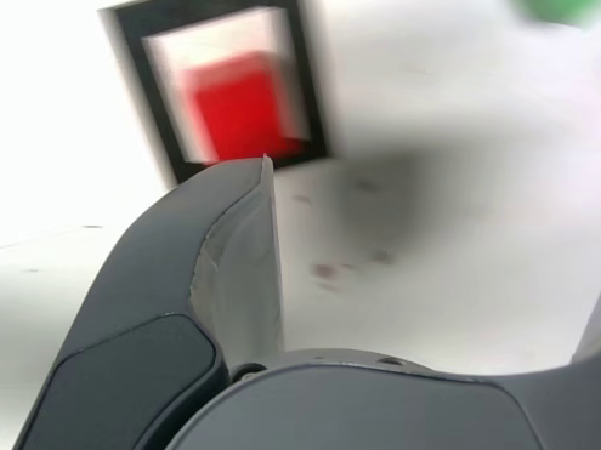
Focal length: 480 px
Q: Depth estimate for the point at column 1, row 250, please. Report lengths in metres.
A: 0.27 meters
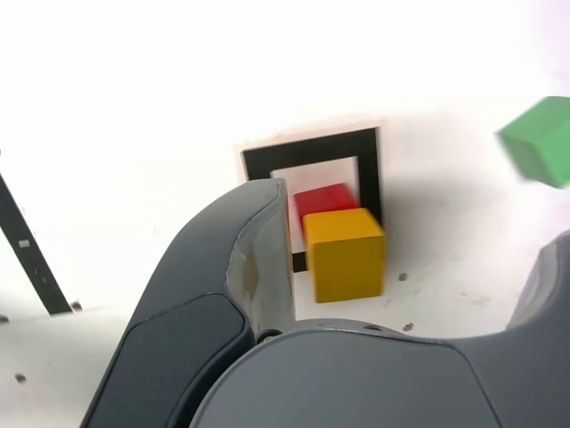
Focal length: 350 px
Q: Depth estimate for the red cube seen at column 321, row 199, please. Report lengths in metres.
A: 0.24 meters
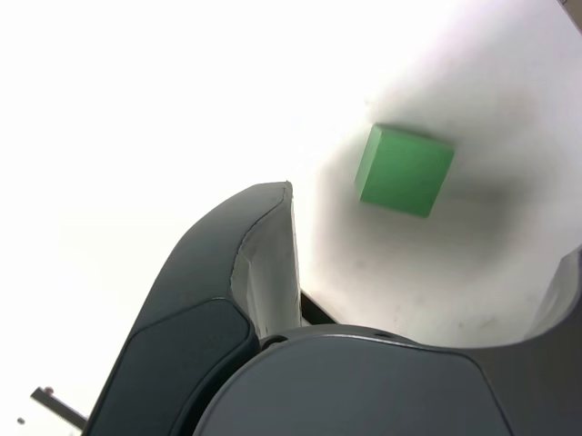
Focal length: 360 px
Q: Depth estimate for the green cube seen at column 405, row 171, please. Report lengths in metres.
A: 0.19 meters
